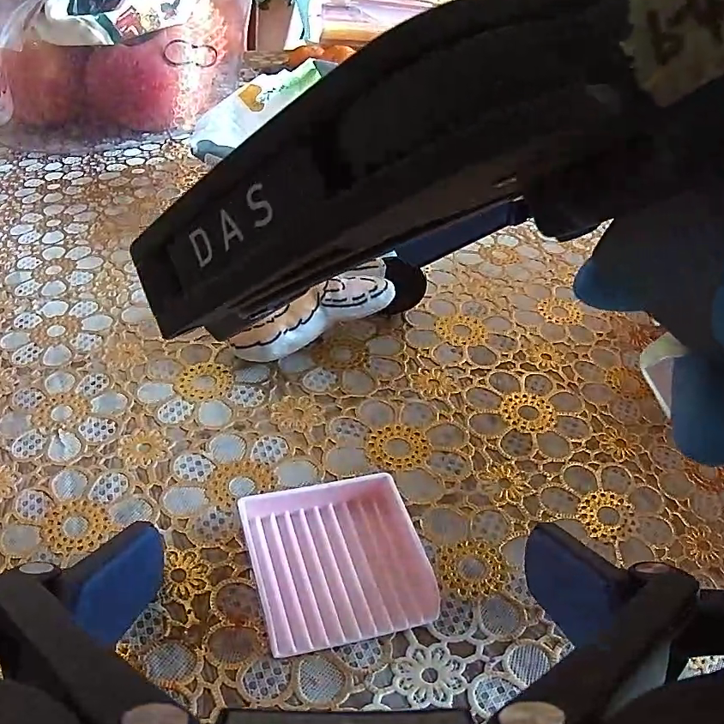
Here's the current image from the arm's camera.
Q: In the real world, how wide is the pink ridged tray?
A: 4.2 centimetres
Q: need distance the toy at x=301, y=325 to the pink ridged tray at x=340, y=565
A: 8.1 centimetres
Q: What's the camera's distance to the toy?
A: 20.5 centimetres
